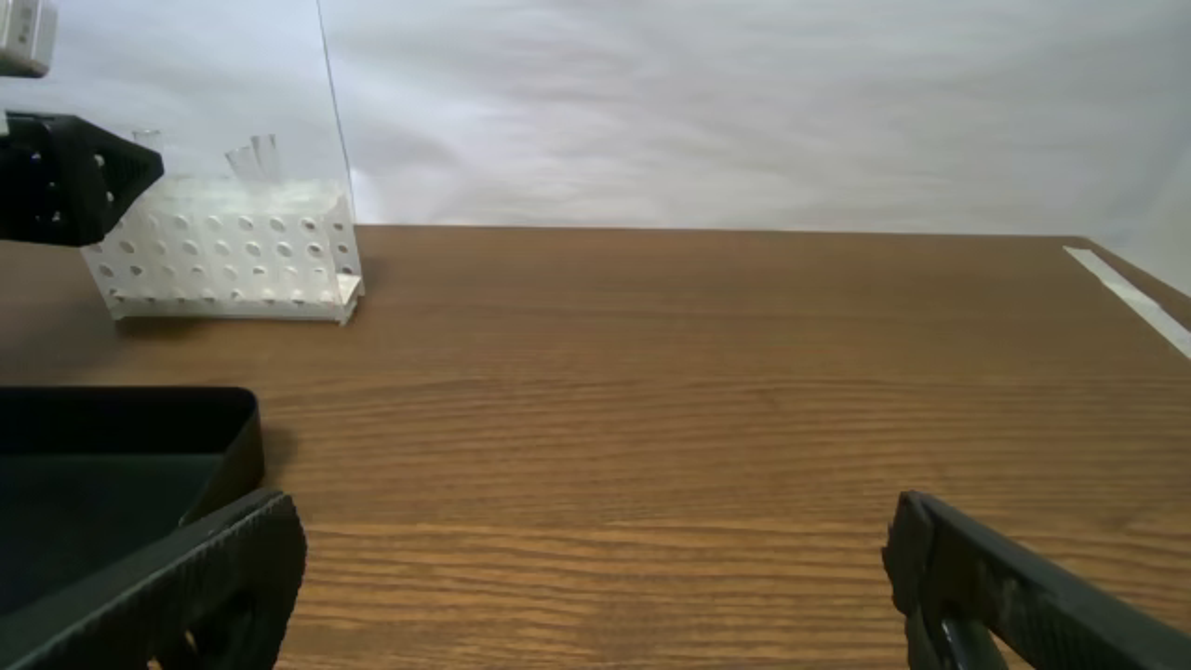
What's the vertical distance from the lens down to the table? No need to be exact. 10 inches
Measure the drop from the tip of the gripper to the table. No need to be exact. 7 inches
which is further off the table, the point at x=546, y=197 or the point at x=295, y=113 the point at x=295, y=113
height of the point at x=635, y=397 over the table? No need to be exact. 0 inches
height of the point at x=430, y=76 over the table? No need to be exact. 6 inches
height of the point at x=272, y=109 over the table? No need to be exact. 4 inches
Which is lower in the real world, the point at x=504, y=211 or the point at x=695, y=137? the point at x=504, y=211
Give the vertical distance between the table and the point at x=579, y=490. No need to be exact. 0 inches
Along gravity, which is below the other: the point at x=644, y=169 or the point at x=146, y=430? the point at x=146, y=430
